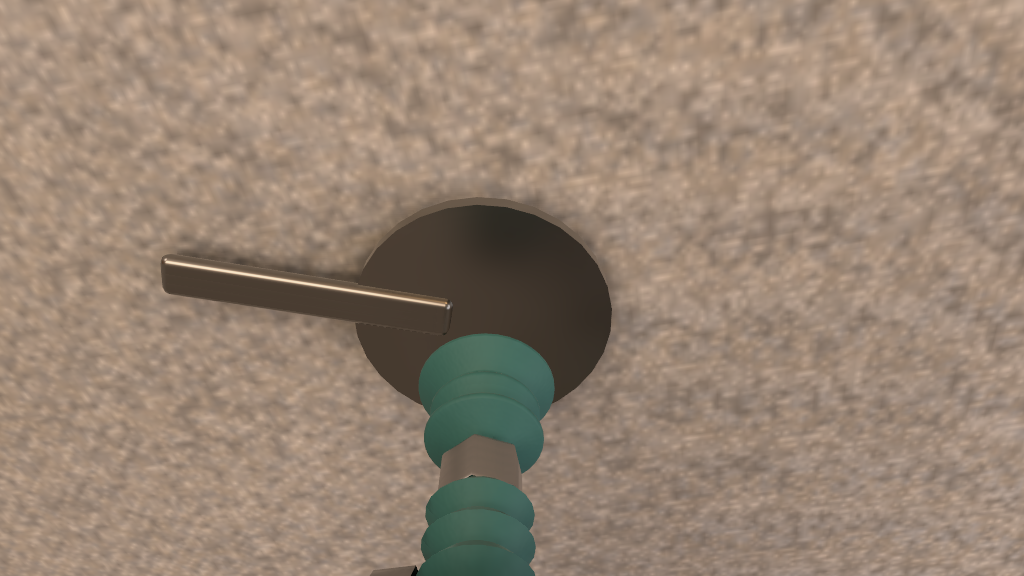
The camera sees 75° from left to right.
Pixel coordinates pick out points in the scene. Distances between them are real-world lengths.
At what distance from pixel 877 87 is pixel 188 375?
0.558 ft

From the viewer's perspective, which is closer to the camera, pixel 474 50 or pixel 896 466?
pixel 474 50

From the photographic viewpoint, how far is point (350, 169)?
141 mm

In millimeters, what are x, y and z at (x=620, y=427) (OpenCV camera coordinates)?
(29, 37, 179)

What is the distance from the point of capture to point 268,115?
135 millimetres

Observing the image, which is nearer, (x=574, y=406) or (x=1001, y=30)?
(x=1001, y=30)

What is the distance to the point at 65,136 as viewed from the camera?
0.451ft

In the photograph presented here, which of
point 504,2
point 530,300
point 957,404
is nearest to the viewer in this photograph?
point 504,2

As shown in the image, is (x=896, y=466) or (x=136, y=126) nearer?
(x=136, y=126)

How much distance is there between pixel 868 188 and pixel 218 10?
5.33 inches

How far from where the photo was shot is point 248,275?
14.8cm

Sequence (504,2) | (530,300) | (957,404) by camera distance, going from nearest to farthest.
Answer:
(504,2), (530,300), (957,404)

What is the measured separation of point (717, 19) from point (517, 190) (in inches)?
2.00

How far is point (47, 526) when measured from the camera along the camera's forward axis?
0.200 meters

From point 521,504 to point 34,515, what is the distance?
17.8 centimetres

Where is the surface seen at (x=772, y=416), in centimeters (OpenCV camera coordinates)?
(6.9, 3.4, 17.7)

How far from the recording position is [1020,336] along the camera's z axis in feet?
0.535

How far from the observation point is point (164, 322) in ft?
0.530

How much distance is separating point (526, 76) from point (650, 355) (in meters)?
0.075

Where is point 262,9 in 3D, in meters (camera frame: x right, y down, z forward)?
(-0.046, -0.052, 0.125)

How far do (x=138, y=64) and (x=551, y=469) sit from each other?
0.453 ft

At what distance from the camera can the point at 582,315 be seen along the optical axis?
0.510 ft

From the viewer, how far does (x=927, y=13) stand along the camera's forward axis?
0.125m
